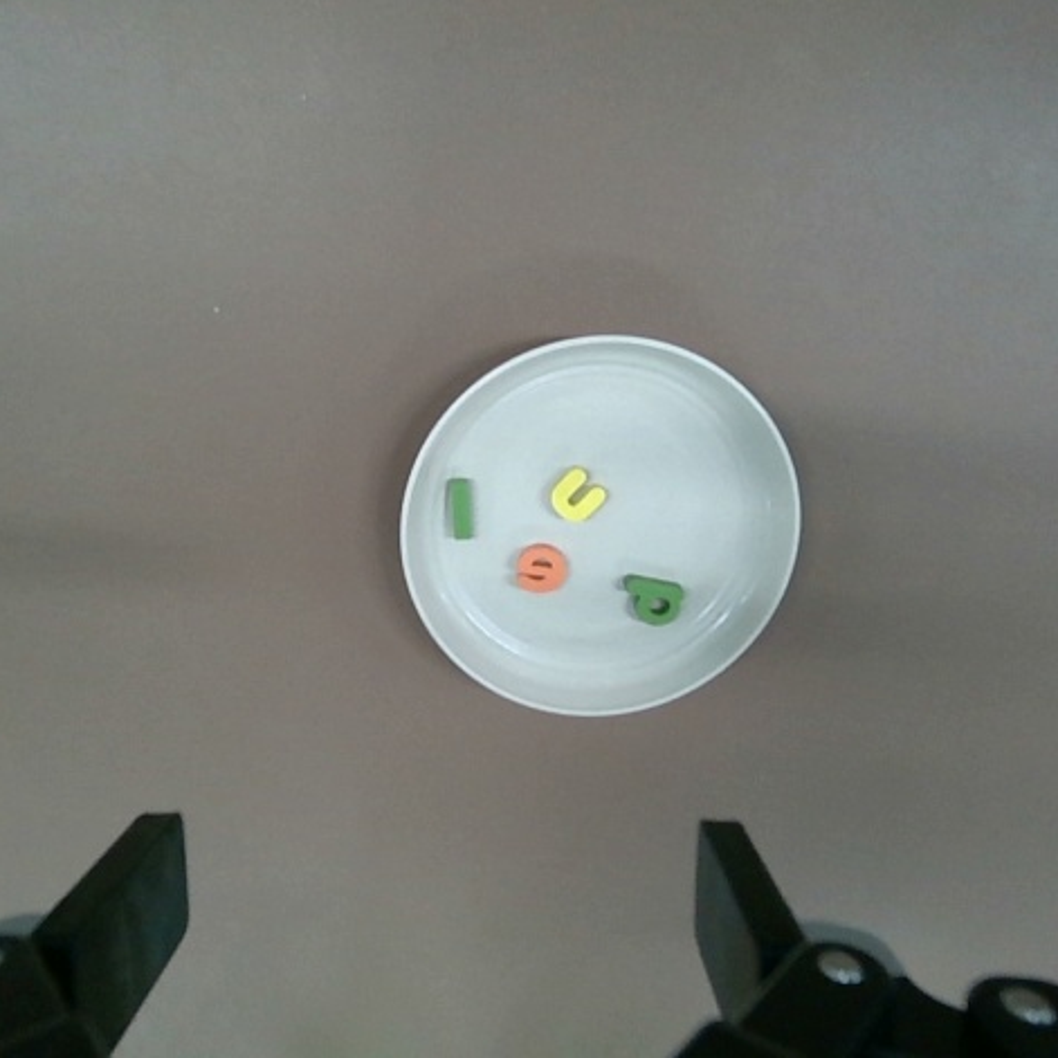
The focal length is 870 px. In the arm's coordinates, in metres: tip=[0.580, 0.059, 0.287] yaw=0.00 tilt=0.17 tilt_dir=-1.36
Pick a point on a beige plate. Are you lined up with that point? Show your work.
Beige plate: pixel (681, 452)
Spot straight below the gripper: (457, 483)
Offset right in the image ≈ 0.113 m
Offset up in the image ≈ 0.013 m
Image right, in the arm's axes = (cos(yaw), sin(yaw)) = (cos(0.00), sin(0.00)) = (1.000, 0.000)
Image up, in the arm's axes = (-sin(yaw), cos(yaw)) = (0.000, 1.000)
Move = offset right × image right + offset up × image up = 0.113 × (1.000, 0.000) + 0.013 × (0.000, 1.000) = (0.113, 0.013) m
New position = tip + move = (0.580, 0.059) + (0.113, 0.013) = (0.693, 0.072) m
Distance to move = √(0.113² + 0.013²) = 0.114 m
Lined up (within 0.02 m)? 0.114 ≥ 0.02, so no
